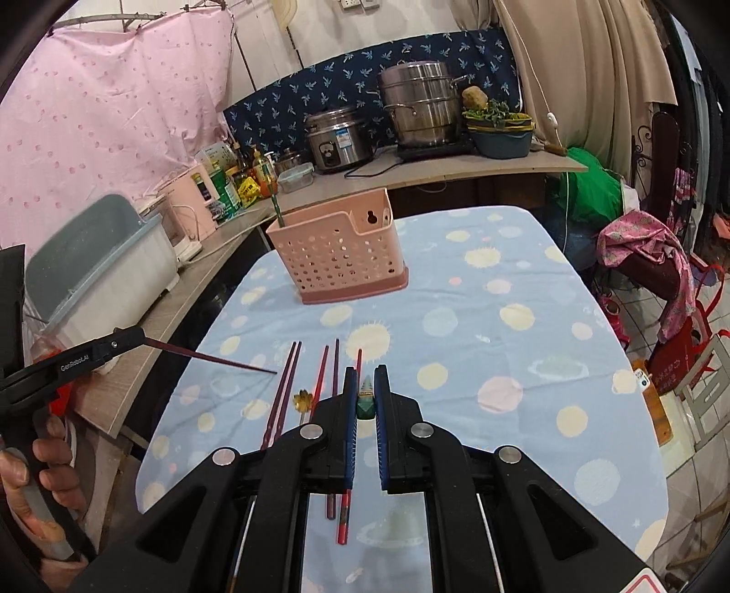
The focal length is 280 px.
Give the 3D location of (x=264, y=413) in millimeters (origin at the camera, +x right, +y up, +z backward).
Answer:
(-133, -138, -331)

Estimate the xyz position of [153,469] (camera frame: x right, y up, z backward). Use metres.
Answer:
(-0.328, -0.251, -0.285)

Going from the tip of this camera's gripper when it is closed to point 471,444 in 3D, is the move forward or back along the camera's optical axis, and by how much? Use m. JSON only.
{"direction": "forward", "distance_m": 0.103}

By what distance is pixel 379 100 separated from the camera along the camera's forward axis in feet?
3.444

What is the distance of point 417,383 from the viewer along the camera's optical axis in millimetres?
304

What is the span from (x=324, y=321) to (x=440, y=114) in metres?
0.828

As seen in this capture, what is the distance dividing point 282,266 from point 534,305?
522 millimetres

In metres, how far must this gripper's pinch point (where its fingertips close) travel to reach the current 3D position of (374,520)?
0.173

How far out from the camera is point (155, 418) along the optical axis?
595 millimetres

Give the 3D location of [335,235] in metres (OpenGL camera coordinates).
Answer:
(-0.044, 0.099, -0.385)

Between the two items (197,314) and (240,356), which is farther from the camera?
(197,314)

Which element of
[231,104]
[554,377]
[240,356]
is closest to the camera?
[554,377]

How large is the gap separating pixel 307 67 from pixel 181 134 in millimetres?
680

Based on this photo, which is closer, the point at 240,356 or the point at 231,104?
the point at 240,356

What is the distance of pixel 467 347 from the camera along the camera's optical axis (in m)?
0.318

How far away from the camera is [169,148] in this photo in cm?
80.1

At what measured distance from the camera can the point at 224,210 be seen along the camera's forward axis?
0.935 metres

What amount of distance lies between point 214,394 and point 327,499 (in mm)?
254

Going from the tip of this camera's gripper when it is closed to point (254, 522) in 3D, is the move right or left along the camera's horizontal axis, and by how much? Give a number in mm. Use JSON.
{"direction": "left", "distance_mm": 23}

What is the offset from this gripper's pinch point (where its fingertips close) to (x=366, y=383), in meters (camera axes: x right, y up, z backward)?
(-0.002, -0.055, -0.196)

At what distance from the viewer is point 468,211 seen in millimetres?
579

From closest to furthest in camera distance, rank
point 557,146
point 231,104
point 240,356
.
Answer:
point 240,356
point 557,146
point 231,104

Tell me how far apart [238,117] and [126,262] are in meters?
1.133

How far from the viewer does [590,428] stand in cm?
19.2

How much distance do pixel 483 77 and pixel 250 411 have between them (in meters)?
1.408

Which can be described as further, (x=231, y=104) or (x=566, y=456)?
(x=231, y=104)

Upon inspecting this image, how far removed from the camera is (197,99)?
85.7 centimetres
